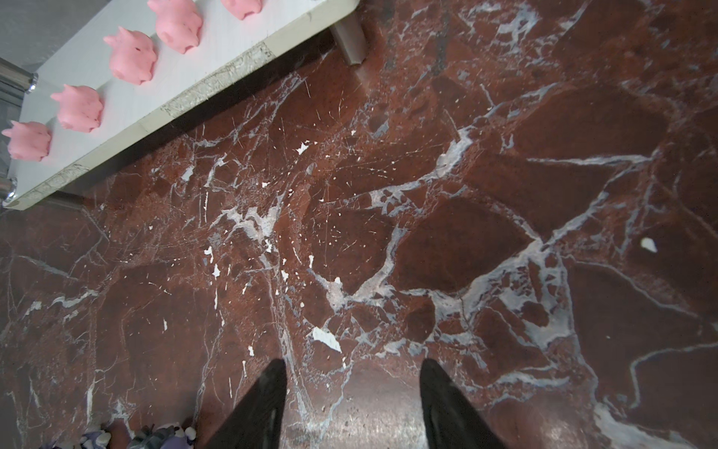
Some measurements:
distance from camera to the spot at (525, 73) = 0.18 m
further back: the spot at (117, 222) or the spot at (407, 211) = the spot at (117, 222)
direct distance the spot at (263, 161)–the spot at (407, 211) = 0.15 m
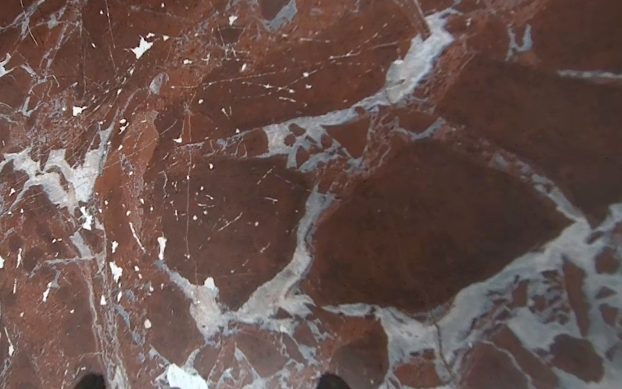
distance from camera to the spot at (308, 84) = 0.18 m
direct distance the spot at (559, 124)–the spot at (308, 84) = 0.09 m
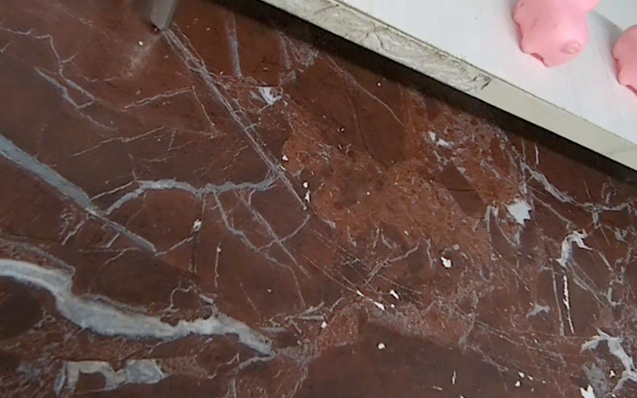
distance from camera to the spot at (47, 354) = 0.18 m
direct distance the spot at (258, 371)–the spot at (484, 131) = 0.21 m
